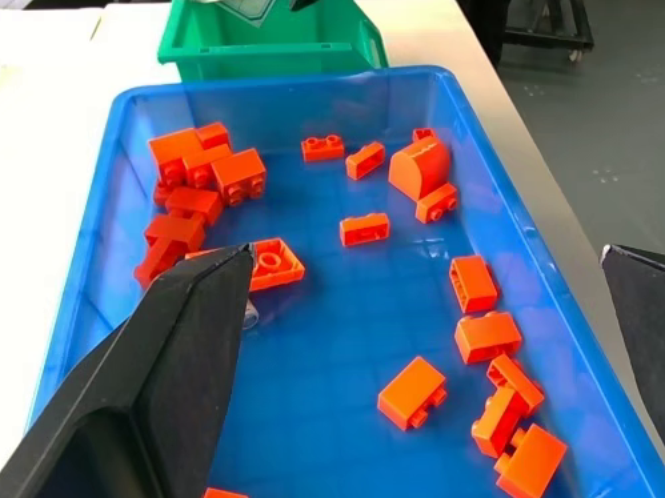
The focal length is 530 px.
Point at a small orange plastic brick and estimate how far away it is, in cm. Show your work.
Pixel: (416, 390)
Opposite edges: (390, 418), (437, 371)
Size in pixels = √((437 − 390)² + (418 − 371)²) = 66 px
Real size ≈ 3.2 cm
Depth = focal length × real size ÷ size in pixels = 530 × 3.2 ÷ 66 = 25.7 cm
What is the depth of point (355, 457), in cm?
24.4
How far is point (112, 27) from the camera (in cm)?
55.1
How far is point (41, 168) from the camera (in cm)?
38.7
